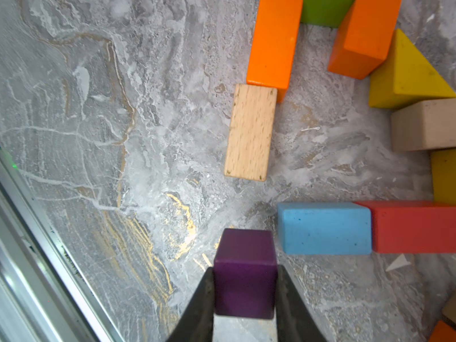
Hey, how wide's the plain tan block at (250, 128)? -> 28 millimetres.
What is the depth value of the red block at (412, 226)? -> 124 millimetres.
